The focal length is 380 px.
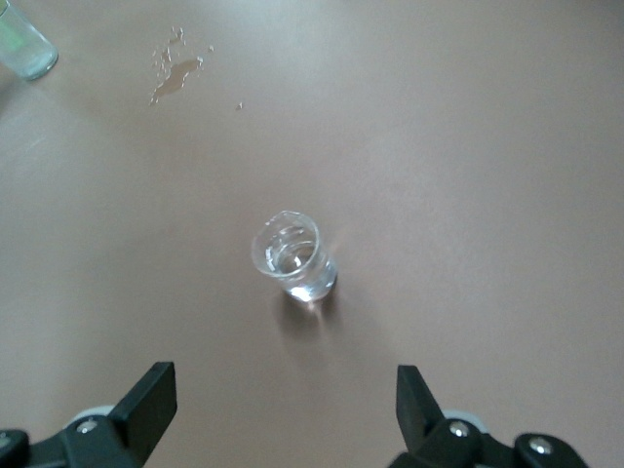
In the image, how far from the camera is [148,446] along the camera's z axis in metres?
0.125

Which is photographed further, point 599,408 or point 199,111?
point 199,111

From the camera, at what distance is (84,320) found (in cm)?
34.2

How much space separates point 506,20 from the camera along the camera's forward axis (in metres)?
0.364

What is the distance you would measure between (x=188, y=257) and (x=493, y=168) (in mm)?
269

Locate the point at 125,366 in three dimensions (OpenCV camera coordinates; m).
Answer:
(-0.156, 0.108, 0.308)

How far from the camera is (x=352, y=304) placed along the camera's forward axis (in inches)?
10.94

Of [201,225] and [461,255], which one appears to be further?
[201,225]

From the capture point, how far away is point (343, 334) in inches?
10.63

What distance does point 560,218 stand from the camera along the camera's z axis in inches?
10.38

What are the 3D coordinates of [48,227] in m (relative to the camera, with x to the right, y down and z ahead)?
(-0.297, -0.009, 0.416)

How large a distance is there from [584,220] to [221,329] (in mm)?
277

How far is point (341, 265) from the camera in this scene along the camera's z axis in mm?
296

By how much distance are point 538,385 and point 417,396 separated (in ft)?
0.481

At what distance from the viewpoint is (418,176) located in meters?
0.311

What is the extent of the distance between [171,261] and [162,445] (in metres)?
0.149

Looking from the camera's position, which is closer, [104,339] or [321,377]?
[321,377]
